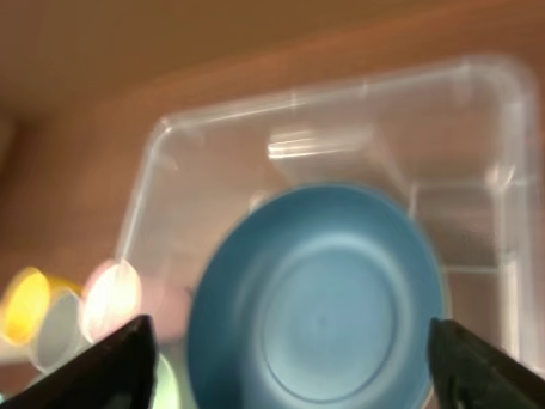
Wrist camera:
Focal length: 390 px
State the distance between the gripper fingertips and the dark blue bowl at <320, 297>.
Around 24.4 cm to the dark blue bowl.
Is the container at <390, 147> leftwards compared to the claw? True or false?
false
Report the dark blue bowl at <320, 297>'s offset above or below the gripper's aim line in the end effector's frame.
Shift 14.8 cm down.
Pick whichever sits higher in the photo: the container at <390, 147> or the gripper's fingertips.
The container at <390, 147> is higher in the photo.
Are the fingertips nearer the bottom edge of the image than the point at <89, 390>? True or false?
False.
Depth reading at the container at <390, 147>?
The container at <390, 147> sits about 28.1 cm away.
